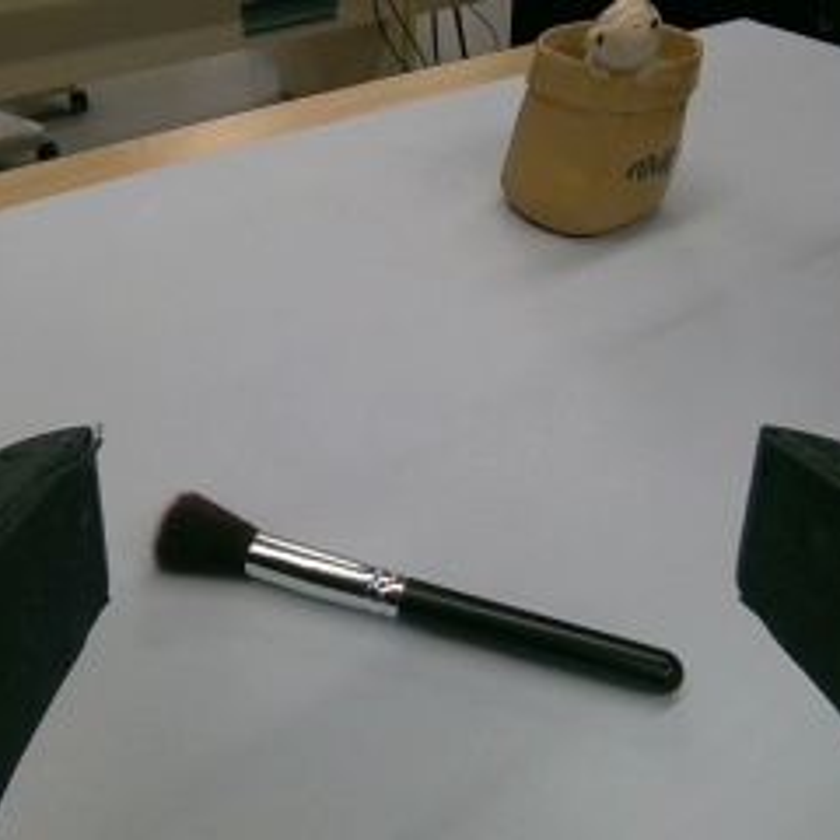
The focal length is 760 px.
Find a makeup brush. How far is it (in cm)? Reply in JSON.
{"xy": [211, 544], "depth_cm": 21.9}
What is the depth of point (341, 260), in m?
0.35
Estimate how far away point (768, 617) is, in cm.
9.3
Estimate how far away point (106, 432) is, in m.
0.27
